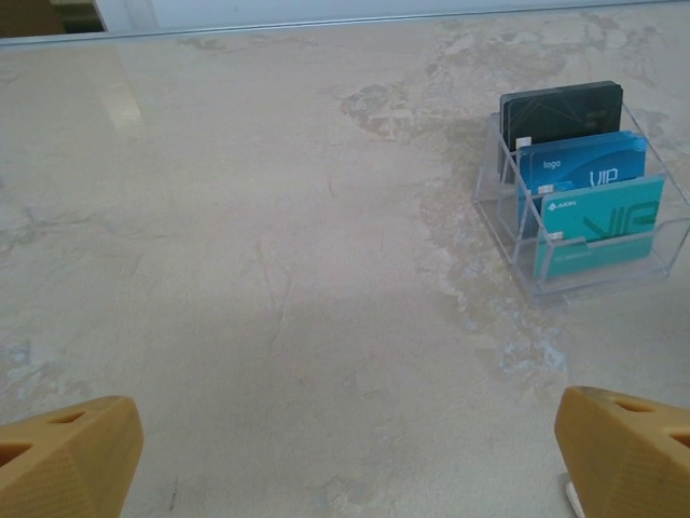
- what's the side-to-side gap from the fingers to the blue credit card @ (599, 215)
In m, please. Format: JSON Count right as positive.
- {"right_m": 0.163}
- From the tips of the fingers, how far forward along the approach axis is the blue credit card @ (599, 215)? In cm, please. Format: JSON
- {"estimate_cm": 18.3}
